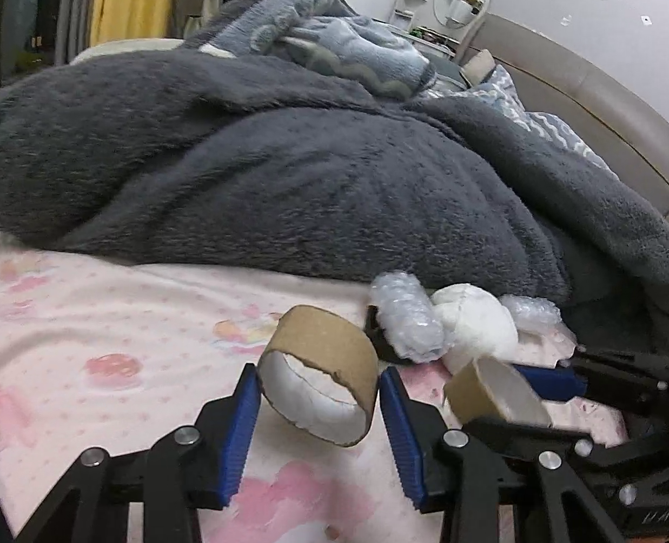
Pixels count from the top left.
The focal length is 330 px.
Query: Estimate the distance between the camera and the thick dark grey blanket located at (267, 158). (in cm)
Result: 19.1 cm
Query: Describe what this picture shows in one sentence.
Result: A black gripper with blue finger pads is around a brown cardboard ring on a pink patterned bed sheet, with another gripper, some crumpled clear plastic, a white round object and a thick dark grey blanket nearby.
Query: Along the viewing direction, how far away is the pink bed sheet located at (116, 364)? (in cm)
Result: 13.1 cm
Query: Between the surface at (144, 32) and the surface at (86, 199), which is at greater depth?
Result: The surface at (144, 32)
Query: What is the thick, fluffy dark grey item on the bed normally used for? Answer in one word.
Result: Warmth
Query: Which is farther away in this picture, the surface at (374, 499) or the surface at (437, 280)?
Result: The surface at (437, 280)
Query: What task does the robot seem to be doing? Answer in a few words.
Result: Gripping a cardboard ring
